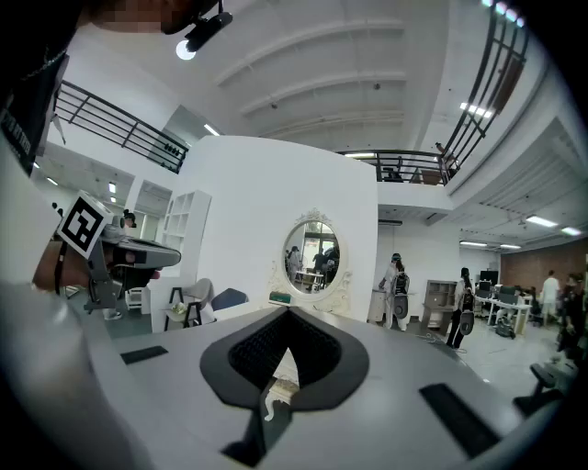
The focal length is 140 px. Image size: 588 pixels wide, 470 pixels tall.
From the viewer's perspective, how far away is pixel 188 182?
2262mm

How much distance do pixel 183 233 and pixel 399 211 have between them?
3779mm

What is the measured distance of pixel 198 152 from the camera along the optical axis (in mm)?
2419

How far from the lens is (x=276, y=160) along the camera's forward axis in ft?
4.53

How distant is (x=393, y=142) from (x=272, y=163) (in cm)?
478.7

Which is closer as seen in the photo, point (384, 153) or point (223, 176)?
point (223, 176)

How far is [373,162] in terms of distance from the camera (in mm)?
2525

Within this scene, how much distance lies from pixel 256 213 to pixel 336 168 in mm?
854

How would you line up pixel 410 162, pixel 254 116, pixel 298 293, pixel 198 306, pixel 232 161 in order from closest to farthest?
pixel 298 293, pixel 198 306, pixel 232 161, pixel 410 162, pixel 254 116

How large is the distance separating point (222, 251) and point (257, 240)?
0.51 meters

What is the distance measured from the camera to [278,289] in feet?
3.56

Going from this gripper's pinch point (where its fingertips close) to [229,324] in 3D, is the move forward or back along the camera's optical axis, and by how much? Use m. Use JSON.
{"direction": "back", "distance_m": 0.031}

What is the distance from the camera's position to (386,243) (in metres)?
2.96

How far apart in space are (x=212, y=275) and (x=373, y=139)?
572.6cm

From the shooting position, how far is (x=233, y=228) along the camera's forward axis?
4.764 ft

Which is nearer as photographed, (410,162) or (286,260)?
(286,260)

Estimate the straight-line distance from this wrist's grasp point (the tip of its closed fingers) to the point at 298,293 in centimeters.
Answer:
99.6

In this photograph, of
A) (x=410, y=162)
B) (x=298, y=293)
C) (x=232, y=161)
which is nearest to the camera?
(x=298, y=293)

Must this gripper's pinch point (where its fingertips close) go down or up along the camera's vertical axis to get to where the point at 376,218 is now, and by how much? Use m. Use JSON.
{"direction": "up", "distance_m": 0.190}

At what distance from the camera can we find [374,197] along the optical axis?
0.94m

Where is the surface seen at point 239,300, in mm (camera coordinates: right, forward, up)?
(-502, 1217, -603)

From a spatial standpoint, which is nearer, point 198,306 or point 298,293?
point 298,293

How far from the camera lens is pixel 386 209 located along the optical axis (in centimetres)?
247.1

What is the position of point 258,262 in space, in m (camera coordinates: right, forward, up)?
(-0.303, 1.238, -0.223)

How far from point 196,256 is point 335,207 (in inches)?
70.17

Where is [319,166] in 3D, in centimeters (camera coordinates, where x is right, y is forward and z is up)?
(24.7, 115.7, 64.2)

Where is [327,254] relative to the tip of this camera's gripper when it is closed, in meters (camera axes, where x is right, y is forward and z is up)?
(0.275, 0.912, -0.075)
